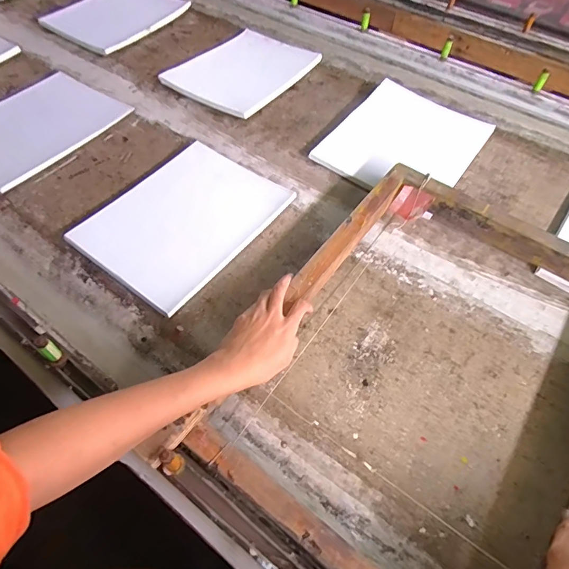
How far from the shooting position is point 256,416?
0.456 m

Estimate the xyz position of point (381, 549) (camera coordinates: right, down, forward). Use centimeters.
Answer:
(9.5, 26.1, 39.1)

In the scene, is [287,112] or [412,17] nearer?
[287,112]

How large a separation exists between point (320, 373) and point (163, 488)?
21.4 cm

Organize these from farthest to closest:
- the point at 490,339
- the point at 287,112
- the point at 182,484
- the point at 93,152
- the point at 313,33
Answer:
the point at 313,33 > the point at 287,112 > the point at 93,152 > the point at 490,339 > the point at 182,484

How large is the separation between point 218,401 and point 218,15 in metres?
0.982

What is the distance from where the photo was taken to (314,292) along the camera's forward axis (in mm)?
521

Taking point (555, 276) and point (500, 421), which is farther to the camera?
point (555, 276)

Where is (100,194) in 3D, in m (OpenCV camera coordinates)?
(-0.299, -0.146, 0.646)

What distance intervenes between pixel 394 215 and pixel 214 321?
0.326m

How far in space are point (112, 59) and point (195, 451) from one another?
0.849 meters

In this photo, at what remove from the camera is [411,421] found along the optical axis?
0.458 meters

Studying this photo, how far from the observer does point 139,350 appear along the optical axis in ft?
1.627

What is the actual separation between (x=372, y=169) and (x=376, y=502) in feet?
1.628

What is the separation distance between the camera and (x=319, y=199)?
0.647 meters

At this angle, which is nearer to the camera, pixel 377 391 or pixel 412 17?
pixel 377 391

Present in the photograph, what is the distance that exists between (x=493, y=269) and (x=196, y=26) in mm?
880

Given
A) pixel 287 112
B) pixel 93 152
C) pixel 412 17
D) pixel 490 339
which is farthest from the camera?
pixel 412 17

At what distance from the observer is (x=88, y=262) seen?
56.6 centimetres

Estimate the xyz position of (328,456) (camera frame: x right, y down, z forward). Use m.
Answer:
(0.048, 0.188, 0.435)

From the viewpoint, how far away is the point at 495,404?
1.546 ft

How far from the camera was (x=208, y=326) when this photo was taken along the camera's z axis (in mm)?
519

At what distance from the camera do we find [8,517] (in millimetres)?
253
